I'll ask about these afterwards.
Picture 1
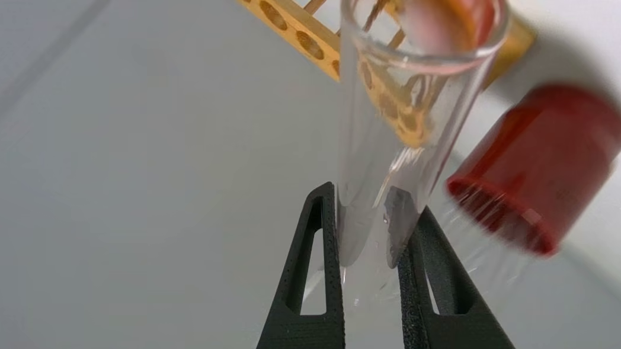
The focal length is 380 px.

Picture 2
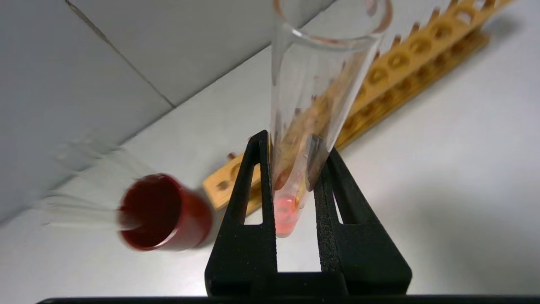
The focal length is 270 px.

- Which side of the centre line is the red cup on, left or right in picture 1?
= right
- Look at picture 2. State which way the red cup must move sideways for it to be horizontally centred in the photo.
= right
